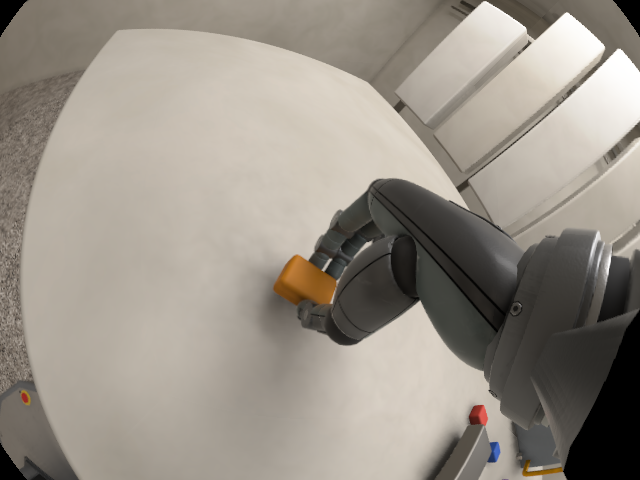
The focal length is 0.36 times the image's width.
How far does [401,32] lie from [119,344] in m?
3.813

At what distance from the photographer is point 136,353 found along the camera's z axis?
0.129 m

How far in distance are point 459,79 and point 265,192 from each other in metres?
1.386

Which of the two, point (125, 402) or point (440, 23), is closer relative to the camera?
point (125, 402)

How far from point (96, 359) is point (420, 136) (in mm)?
3282

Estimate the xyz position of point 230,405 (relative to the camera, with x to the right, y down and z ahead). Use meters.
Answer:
(-0.077, 0.142, 0.149)

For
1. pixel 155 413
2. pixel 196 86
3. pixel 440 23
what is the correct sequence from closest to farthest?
pixel 155 413 < pixel 196 86 < pixel 440 23

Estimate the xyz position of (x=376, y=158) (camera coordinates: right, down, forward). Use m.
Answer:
(0.135, -0.195, 0.511)

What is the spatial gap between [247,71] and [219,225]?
450 mm

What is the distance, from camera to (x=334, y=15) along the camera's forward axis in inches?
66.44

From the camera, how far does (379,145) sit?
568 millimetres

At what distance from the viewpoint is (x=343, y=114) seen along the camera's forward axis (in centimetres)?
55.5

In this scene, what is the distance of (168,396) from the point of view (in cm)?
12.6

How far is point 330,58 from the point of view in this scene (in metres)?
2.300

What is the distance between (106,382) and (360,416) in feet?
0.831

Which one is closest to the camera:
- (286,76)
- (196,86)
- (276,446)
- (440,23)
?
(276,446)

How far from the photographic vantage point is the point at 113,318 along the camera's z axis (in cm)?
12.9

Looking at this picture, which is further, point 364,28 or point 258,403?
point 364,28

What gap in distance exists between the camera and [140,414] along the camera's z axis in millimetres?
103

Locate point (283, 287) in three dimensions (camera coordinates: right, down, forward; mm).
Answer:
(-30, 39, 185)

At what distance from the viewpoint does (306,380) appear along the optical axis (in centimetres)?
19.6

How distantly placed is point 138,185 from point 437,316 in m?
0.284

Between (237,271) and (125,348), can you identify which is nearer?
(125,348)
